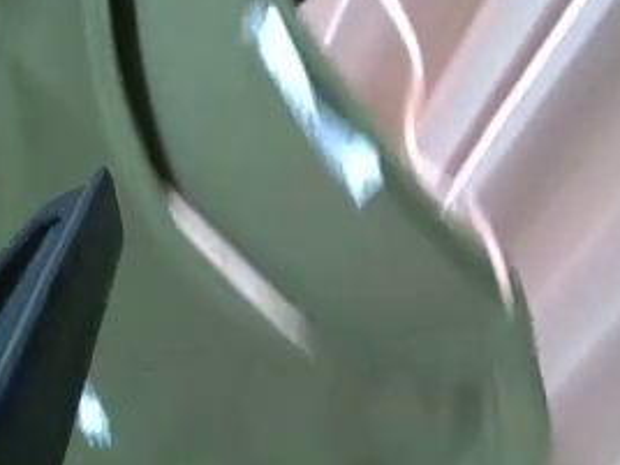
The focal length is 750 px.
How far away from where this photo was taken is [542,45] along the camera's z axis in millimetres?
596

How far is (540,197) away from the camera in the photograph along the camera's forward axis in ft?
2.097

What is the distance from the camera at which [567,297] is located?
65.3 cm

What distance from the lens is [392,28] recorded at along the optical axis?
0.692 metres

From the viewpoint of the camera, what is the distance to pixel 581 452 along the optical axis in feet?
2.305

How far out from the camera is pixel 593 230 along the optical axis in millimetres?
614

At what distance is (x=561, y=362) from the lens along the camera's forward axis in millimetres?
683

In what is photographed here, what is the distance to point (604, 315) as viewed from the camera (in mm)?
633

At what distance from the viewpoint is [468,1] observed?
2.018 feet
